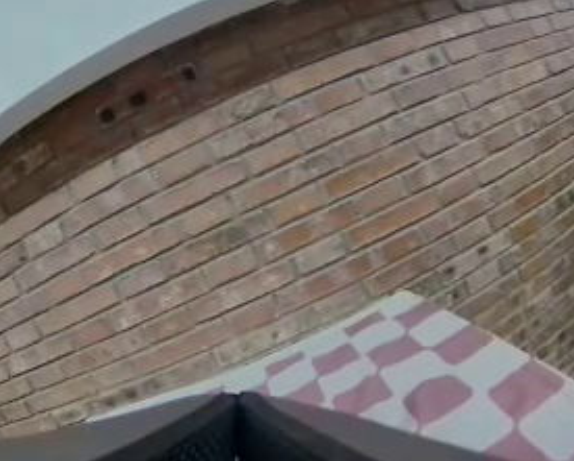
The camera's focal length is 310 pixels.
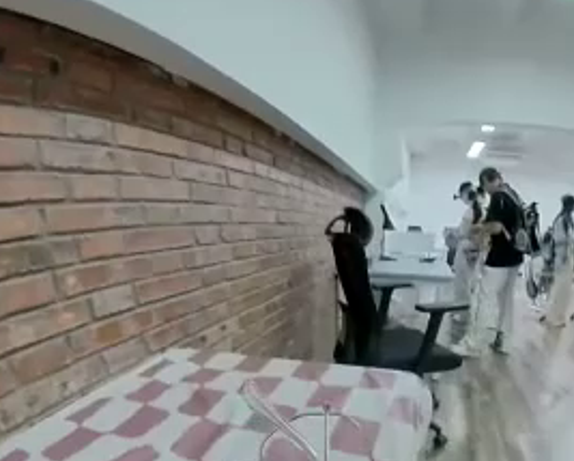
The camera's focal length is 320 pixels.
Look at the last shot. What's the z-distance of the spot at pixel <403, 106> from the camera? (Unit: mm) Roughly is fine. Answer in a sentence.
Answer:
The distance between the lens and the spot at pixel <403, 106> is 3144 mm.
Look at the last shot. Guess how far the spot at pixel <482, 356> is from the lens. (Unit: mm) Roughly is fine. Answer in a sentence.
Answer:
The camera sees the spot at pixel <482, 356> at a depth of 2234 mm.
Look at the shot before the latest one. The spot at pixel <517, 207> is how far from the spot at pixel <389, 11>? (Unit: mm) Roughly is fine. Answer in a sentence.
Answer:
The distance of the spot at pixel <389, 11> from the spot at pixel <517, 207> is about 566 mm.
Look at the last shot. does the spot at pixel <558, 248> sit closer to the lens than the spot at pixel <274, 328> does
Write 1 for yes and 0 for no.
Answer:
0
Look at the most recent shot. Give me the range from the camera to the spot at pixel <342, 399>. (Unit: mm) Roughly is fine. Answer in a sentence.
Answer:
The estimated depth of the spot at pixel <342, 399> from the camera is 460 mm.
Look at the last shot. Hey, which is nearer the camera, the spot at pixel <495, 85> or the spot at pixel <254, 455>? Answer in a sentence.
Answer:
When the spot at pixel <495, 85> and the spot at pixel <254, 455> are compared by distance to the camera, the closer is the spot at pixel <254, 455>.
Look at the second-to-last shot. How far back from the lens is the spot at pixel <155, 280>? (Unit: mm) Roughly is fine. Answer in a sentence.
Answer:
The distance between the lens and the spot at pixel <155, 280> is 617 mm.
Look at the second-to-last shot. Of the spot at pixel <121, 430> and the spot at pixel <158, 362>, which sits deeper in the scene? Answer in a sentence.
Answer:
Of the spot at pixel <121, 430> and the spot at pixel <158, 362>, the one farther from the camera is the spot at pixel <158, 362>.
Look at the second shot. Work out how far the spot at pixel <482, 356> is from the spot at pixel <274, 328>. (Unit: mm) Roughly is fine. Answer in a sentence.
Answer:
Measured in 3D, the distance from the spot at pixel <482, 356> to the spot at pixel <274, 328> is 1991 mm.
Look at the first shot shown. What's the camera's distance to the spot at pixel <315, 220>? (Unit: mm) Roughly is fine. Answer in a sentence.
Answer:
The spot at pixel <315, 220> sits 656 mm from the camera.
